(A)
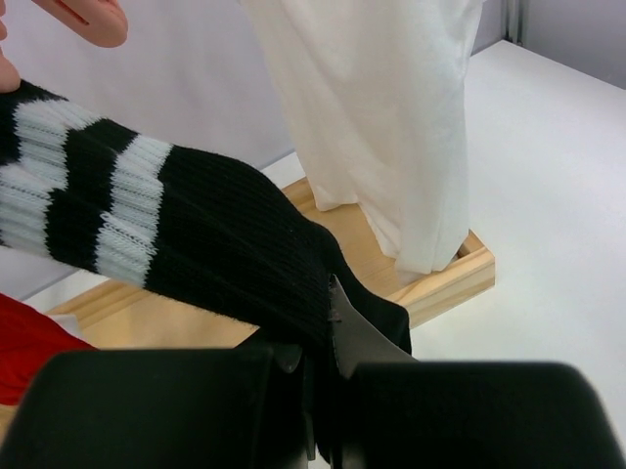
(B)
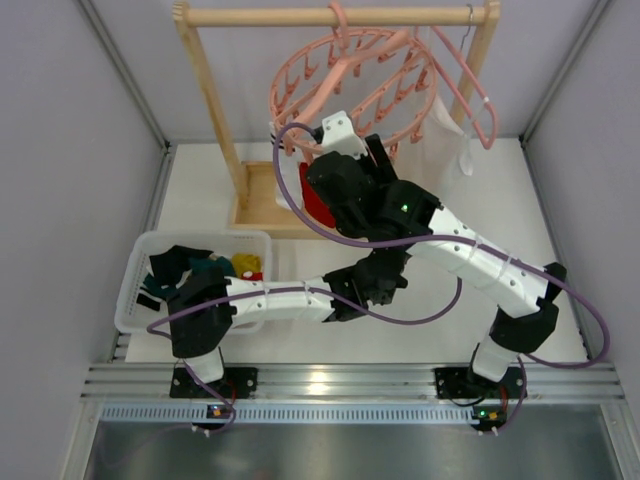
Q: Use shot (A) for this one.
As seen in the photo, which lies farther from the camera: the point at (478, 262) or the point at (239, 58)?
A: point at (239, 58)
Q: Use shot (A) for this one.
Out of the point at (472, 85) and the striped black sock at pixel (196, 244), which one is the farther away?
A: point at (472, 85)
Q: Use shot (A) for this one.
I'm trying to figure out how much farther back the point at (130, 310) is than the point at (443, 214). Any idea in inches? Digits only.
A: 10.1
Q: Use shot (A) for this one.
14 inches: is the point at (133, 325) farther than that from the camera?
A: Yes
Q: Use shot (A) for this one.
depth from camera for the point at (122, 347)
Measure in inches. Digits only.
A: 20.3
